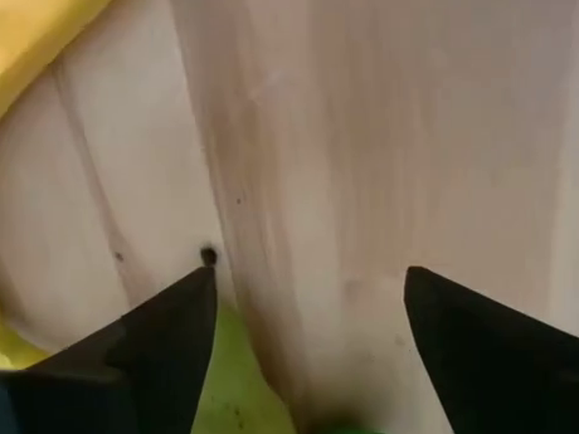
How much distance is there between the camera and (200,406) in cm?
14.1

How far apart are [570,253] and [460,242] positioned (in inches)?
2.02

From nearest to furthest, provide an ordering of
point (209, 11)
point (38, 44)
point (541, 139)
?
point (38, 44) → point (209, 11) → point (541, 139)

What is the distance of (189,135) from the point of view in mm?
151

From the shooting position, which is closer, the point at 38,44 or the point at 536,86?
the point at 38,44

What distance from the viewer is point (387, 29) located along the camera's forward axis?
0.144 meters

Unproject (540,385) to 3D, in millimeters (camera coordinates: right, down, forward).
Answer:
(37, 25, 61)

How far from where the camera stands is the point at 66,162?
0.496 ft

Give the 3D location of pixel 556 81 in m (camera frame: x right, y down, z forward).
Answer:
(0.099, -0.051, 0.155)

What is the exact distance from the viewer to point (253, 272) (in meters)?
0.173

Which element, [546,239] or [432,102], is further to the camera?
[546,239]

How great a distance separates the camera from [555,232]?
0.584 feet

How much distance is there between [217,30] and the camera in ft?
0.457

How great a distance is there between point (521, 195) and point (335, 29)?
10.1 centimetres

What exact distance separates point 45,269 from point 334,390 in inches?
5.62

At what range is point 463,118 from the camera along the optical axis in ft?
0.516

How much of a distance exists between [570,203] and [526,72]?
0.196ft
